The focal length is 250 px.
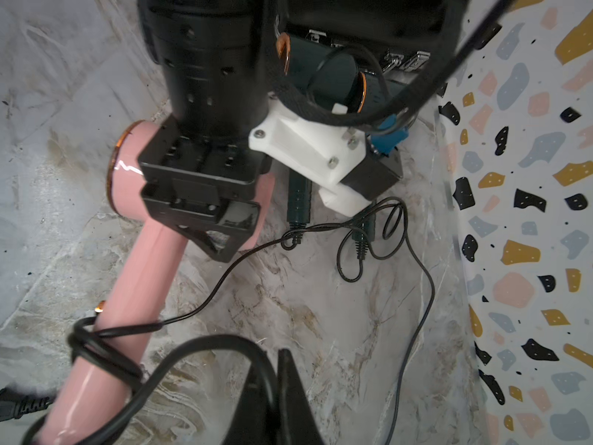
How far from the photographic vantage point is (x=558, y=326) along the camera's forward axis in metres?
0.427

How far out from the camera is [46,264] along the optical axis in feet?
0.813

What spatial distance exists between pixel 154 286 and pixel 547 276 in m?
0.558

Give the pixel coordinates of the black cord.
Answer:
(207, 339)

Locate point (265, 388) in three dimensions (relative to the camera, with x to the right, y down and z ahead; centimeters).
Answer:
(-0.9, 4.5, 7.3)

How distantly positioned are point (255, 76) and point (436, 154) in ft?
1.561

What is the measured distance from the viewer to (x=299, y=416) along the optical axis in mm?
65

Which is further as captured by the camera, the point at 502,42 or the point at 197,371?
the point at 502,42

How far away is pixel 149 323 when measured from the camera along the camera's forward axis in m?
0.153

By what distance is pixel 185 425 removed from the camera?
29.4 centimetres

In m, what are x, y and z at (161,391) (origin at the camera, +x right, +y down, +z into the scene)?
(-0.164, 0.189, 0.286)

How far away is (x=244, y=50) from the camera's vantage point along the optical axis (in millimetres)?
110

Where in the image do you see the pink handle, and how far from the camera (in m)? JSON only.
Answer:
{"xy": [130, 293], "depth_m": 0.149}

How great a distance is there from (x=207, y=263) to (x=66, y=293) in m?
0.154

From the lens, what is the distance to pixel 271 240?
1.166 ft

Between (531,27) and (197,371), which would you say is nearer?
(197,371)

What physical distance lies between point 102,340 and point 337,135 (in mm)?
178

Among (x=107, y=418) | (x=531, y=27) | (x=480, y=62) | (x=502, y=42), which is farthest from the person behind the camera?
(x=480, y=62)

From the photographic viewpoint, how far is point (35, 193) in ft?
0.811
